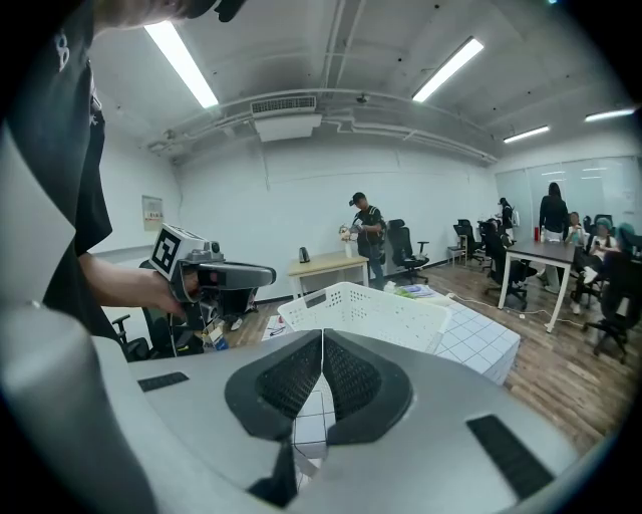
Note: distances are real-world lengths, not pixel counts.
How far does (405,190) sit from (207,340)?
4048 mm

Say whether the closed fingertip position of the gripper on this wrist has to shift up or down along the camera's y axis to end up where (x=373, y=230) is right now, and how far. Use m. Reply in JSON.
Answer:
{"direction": "up", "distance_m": 0.396}

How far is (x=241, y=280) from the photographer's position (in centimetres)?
19.0

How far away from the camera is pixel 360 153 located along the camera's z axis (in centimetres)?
256.2

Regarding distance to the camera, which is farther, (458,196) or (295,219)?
(458,196)

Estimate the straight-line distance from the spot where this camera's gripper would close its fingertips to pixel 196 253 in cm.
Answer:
20.6

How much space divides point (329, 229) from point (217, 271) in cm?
255.8

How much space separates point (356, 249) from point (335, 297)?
2.36m

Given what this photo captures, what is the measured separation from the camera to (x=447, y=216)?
9.769ft

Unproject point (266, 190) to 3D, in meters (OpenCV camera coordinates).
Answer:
(-0.966, -1.144, 2.432)

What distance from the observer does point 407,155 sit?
2.69 meters

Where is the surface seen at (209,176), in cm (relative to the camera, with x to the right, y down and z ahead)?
(-207.0, -146.7, 222.0)

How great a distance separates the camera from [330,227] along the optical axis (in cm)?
267.4

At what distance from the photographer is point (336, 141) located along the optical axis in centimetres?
246.8

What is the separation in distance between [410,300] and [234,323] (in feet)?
8.11

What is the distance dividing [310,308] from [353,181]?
2.73 metres

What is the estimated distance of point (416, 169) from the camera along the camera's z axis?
275.1cm

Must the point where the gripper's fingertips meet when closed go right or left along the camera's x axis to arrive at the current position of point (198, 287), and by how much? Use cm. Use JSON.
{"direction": "left", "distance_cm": 17.4}

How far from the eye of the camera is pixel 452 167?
9.435 feet

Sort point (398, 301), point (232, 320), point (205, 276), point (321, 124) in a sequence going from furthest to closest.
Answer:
1. point (321, 124)
2. point (232, 320)
3. point (398, 301)
4. point (205, 276)

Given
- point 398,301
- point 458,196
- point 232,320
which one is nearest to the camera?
point 398,301

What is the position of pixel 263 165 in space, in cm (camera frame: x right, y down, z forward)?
(-103.7, -160.9, 235.7)

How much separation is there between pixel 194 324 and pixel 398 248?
9.651 ft

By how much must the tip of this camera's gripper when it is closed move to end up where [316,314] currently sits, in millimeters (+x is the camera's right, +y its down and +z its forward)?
(-11, 137, 366)

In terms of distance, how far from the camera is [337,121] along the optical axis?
1.93 m

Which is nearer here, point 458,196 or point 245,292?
point 245,292

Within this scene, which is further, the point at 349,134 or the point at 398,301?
the point at 349,134
